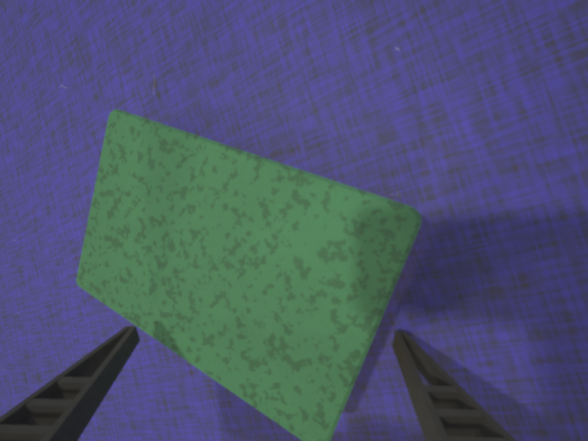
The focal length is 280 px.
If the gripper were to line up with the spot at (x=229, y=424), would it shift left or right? left
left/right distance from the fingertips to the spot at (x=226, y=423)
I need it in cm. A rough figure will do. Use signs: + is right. -2
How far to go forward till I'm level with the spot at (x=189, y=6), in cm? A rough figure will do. 7
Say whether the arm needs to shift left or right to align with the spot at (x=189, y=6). left
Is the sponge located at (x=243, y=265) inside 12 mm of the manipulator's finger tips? No
